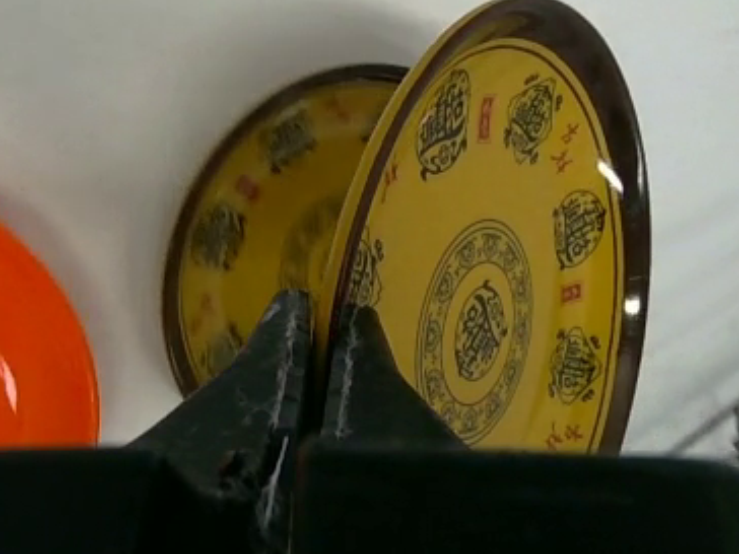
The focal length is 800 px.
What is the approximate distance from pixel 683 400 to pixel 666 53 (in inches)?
7.05

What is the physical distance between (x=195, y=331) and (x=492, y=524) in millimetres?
235

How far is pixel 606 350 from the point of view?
23.5 centimetres

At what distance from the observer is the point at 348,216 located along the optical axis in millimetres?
131

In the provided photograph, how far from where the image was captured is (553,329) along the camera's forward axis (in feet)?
0.733

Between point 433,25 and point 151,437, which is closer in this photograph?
point 151,437

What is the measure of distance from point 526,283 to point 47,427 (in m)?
0.144

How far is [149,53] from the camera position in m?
0.238

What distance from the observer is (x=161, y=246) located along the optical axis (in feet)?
0.831

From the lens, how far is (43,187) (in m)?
0.231

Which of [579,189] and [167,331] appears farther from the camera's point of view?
[167,331]

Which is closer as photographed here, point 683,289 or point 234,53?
point 234,53

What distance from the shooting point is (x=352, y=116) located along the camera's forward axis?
10.65 inches

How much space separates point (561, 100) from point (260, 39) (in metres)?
0.106

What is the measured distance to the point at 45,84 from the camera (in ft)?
0.735

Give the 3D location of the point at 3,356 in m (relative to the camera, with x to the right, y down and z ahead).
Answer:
(-0.104, 0.022, 0.225)

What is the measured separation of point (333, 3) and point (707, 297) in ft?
0.849

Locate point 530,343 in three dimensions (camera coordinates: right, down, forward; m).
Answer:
(0.043, 0.018, 0.217)

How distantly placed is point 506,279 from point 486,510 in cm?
17.1

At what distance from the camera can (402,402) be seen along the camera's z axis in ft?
0.314

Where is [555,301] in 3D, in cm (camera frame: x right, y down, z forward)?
(5.1, 0.7, 22.2)

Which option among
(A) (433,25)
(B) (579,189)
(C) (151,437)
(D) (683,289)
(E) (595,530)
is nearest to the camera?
(E) (595,530)

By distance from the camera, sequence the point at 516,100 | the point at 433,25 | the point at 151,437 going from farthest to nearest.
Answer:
the point at 433,25 → the point at 516,100 → the point at 151,437
